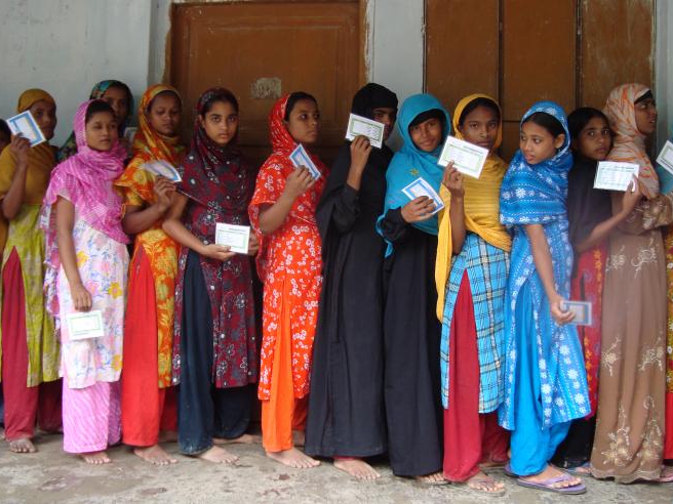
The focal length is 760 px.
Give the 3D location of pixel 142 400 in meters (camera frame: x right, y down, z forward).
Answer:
(-1.00, 0.76, 3.88)

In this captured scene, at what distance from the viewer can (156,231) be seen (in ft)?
13.0

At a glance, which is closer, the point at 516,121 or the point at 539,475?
the point at 539,475

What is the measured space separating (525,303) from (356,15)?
218 centimetres

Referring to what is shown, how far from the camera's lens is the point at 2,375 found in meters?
4.06

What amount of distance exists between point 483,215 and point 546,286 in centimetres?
45

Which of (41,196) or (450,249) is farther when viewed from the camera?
(41,196)

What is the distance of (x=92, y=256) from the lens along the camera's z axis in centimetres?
384

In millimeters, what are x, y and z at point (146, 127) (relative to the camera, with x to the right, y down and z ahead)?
(-1064, -697, 4208)

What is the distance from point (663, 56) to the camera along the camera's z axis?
175 inches

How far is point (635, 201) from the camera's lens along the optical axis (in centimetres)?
348

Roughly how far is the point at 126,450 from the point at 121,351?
1.88 ft

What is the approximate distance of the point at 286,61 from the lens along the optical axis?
476 centimetres

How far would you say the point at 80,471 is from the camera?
3.70m

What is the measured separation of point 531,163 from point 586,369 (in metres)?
1.03

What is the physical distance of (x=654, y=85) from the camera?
14.8 ft

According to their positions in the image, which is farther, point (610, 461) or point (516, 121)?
point (516, 121)

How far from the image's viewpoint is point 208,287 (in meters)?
3.93

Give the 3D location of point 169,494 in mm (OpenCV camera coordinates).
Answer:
(-758, 1104, 3425)

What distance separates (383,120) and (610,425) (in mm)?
1888

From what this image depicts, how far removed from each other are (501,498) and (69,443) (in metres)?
2.12
